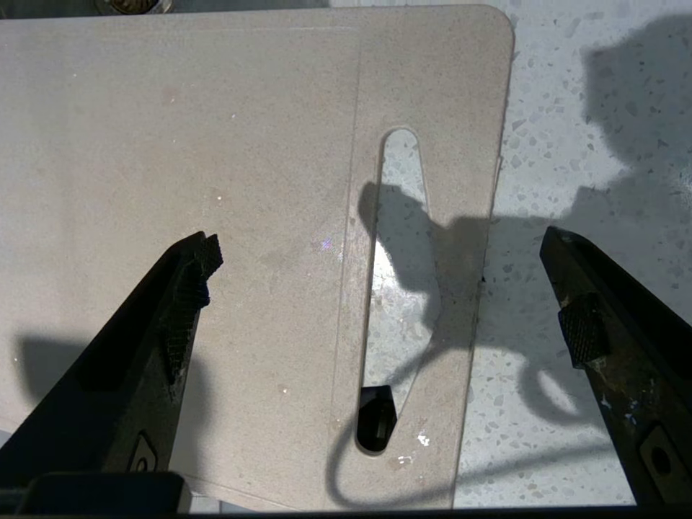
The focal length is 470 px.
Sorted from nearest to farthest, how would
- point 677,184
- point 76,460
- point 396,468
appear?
point 76,460
point 677,184
point 396,468

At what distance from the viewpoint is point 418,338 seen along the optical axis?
0.659ft

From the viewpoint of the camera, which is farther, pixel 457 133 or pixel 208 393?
pixel 208 393

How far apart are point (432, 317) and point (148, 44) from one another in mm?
186

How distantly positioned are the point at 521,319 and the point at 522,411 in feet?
0.126

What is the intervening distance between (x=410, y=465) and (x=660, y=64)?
0.616 ft

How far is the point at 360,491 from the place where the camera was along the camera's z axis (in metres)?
0.221

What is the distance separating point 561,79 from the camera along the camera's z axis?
172 millimetres

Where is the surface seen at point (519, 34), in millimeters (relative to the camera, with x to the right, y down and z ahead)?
(65, -84, 175)

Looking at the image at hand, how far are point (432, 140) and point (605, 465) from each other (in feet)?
0.477

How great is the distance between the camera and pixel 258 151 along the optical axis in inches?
8.33

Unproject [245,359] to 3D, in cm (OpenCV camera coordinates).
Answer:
(-5.0, 5.0, 23.0)

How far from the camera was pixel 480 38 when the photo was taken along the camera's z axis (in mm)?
176

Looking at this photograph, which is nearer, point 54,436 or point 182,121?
point 54,436

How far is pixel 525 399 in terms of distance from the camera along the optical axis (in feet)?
0.628

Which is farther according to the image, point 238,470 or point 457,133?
point 238,470

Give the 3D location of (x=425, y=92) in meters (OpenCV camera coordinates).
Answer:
(0.031, -0.066, 0.185)

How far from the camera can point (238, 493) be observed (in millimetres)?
244

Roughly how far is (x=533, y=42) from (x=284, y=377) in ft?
0.582

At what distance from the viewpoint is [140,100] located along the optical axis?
8.97 inches

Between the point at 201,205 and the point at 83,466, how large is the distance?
17.7 centimetres

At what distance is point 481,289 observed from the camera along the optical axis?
192 millimetres

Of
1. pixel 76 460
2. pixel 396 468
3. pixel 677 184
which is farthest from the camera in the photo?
pixel 396 468
